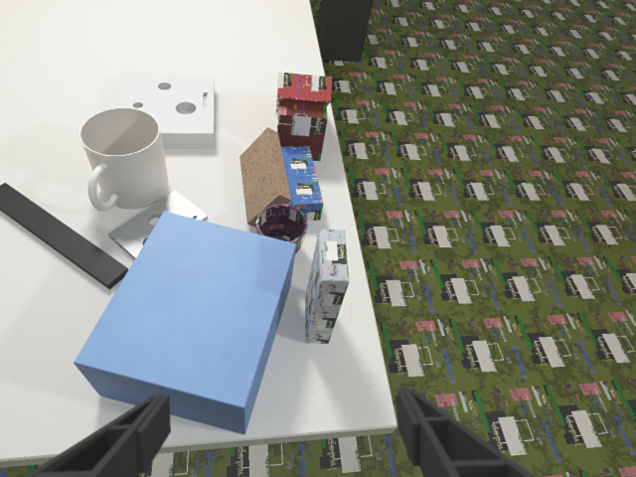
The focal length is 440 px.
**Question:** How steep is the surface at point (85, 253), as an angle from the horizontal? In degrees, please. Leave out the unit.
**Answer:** 0

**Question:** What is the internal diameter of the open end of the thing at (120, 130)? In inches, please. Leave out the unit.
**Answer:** 4

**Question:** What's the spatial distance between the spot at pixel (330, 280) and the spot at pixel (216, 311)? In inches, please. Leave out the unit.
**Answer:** 5

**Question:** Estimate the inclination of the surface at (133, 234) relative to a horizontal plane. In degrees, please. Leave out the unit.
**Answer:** 0

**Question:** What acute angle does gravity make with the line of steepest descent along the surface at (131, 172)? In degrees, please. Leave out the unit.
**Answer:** 0

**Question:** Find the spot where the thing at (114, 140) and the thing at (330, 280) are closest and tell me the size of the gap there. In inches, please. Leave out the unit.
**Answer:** 10

